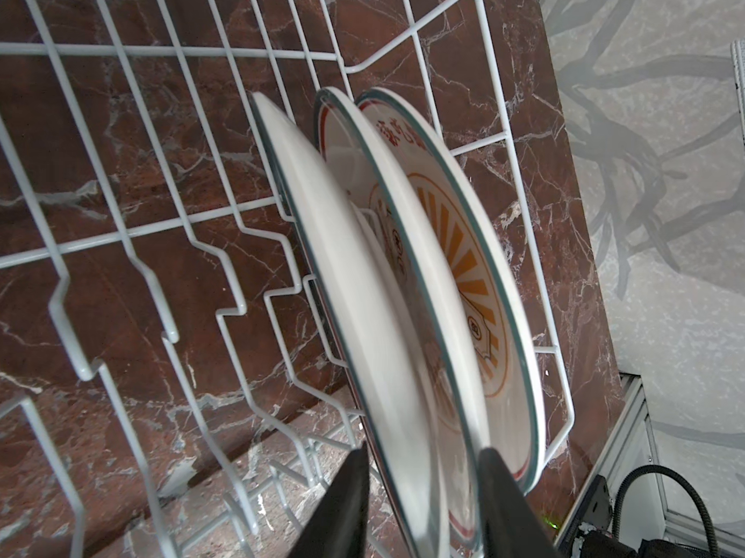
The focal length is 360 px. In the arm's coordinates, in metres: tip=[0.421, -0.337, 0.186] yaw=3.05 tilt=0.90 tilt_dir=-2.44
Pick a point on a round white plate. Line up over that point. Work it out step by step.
Round white plate: pixel (465, 436)
Going straight down, the gripper lands at: (230, 382)
Gap right in the picture ~ 0.008 m
Gap up in the picture ~ 0.009 m, ignoring height (the point only appears below the landing spot because of the viewpoint)
Picture right, in the arm's axes = (cos(yaw), sin(yaw)) = (cos(3.05), sin(3.05)) = (-0.996, 0.091)
Picture up, in the arm's axes = (-sin(yaw), cos(yaw)) = (-0.091, -0.996)
Move = gap right * picture right + gap up * picture up = 0.008 * (-0.996, 0.091) + 0.009 * (-0.091, -0.996) = (-0.009, -0.008) m
Goal = tip + move = (0.421, -0.337) + (-0.009, -0.008) = (0.412, -0.345) m
Distance to move = sqrt((-0.009)**2 + (-0.008)**2) = 0.012 m
Already lined up (within 0.02 m)? 0.012 < 0.02, so yes
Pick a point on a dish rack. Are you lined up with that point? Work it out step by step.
Dish rack: pixel (301, 472)
Going straight down, the gripper lands at: (230, 382)
Gap right in the picture ~ 0.048 m
Gap up in the picture ~ -0.062 m
Picture right, in the arm's axes = (cos(yaw), sin(yaw)) = (cos(3.05), sin(3.05)) = (-0.996, 0.091)
Picture up, in the arm's axes = (-sin(yaw), cos(yaw)) = (-0.091, -0.996)
Move = gap right * picture right + gap up * picture up = 0.048 * (-0.996, 0.091) + (-0.062) * (-0.091, -0.996) = (-0.042, 0.066) m
Goal = tip + move = (0.421, -0.337) + (-0.042, 0.066) = (0.379, -0.271) m
Distance to move = sqrt((-0.042)**2 + 0.066**2) = 0.078 m
Lined up (within 0.02 m)? 0.078 >= 0.02, so no
